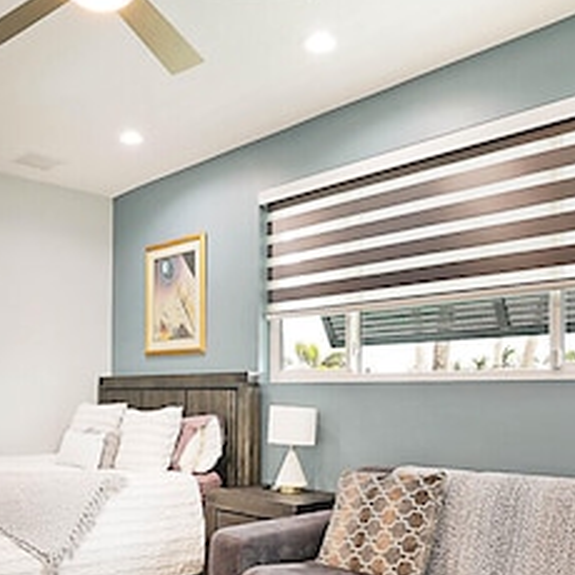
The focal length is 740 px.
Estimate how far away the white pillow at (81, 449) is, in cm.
466.8
